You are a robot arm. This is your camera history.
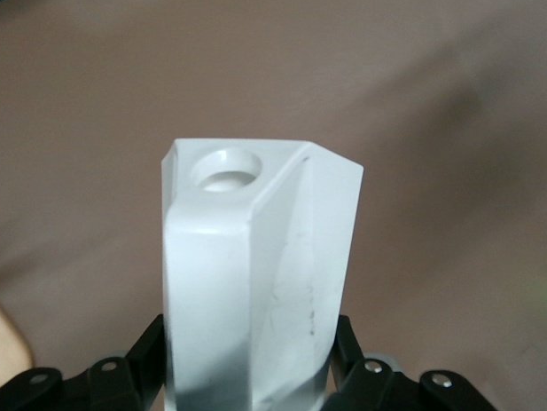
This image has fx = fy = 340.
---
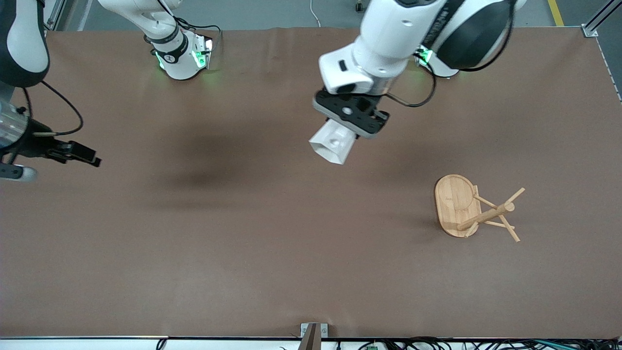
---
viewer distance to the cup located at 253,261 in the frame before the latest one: 0.110 m
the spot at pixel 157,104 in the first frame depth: 0.542 m
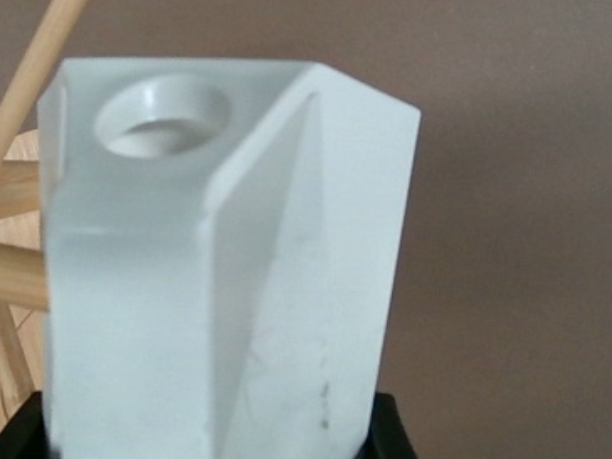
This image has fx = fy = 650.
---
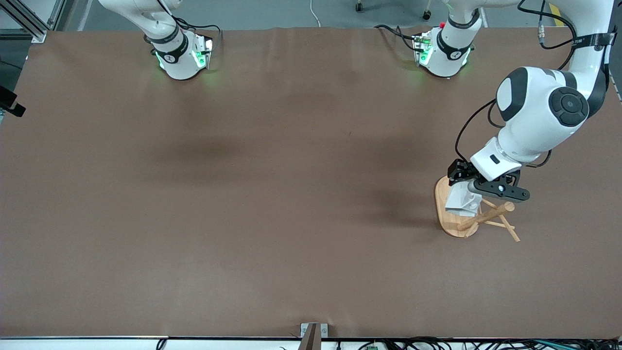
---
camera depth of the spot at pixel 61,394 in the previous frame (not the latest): 0.109 m
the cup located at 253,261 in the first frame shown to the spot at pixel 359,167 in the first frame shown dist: 0.080 m
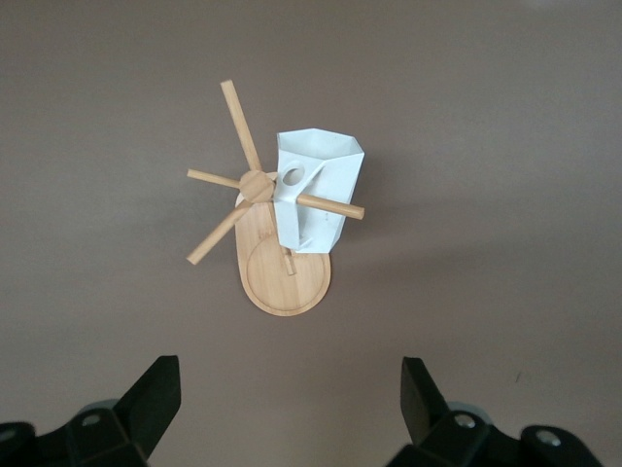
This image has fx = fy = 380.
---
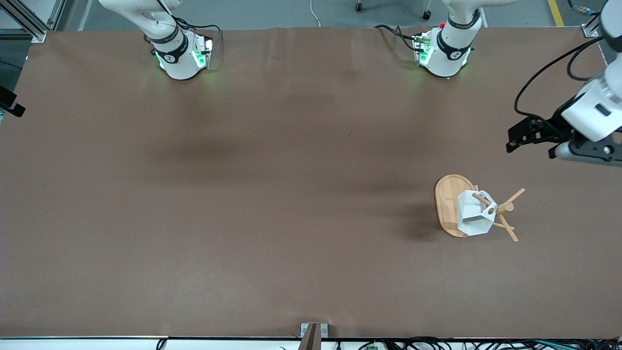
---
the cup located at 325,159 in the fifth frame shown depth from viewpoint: 0.323 m
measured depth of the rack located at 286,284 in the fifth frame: 0.578 m
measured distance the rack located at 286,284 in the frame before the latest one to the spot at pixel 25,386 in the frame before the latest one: 0.434 m
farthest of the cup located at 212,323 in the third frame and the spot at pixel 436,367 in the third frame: the spot at pixel 436,367 in the third frame
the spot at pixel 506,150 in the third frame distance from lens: 0.397 m
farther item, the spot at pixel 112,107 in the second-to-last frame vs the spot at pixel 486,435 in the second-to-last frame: the spot at pixel 112,107 in the second-to-last frame
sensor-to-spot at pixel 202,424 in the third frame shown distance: 0.114 m
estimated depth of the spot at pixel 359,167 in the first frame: 0.163 m
